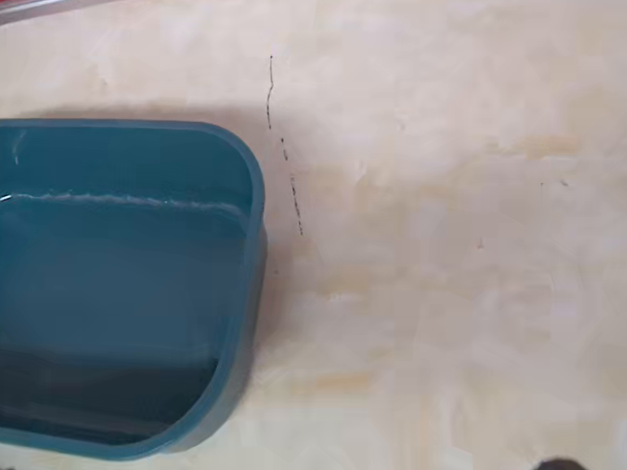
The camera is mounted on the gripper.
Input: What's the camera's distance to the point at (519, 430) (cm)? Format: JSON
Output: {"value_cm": 27.8}
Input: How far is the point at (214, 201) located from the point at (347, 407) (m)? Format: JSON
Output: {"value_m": 0.142}
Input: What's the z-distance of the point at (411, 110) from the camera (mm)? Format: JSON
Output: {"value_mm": 370}
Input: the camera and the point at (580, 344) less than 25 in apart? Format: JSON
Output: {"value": true}
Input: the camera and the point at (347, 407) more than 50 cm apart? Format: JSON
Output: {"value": false}
